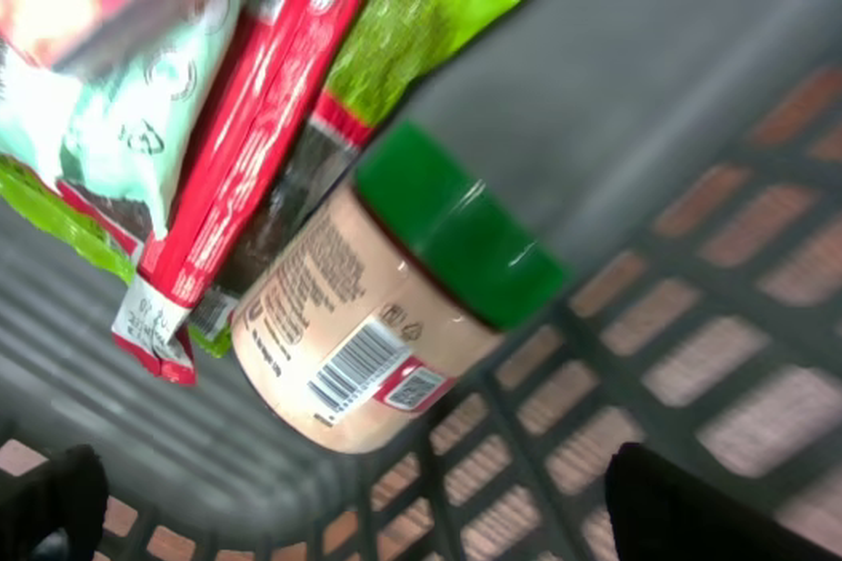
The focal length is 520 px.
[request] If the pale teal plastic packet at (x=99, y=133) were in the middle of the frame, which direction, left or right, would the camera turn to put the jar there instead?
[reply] Right
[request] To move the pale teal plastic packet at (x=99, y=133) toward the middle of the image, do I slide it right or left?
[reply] Right
